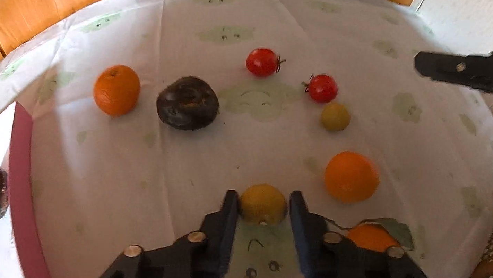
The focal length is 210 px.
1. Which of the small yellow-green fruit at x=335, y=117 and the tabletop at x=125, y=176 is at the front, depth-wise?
Pretty sure it's the tabletop.
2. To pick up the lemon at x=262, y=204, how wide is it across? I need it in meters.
I'd put it at 0.025 meters.
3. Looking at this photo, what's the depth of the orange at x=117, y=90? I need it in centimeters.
It's 12.2 centimeters away.
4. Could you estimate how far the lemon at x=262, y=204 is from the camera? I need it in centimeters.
10.4 centimeters or so.
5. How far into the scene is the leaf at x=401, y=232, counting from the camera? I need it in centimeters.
Roughly 9.5 centimeters.
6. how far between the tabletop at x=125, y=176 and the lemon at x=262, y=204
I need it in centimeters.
That's roughly 9.5 centimeters.
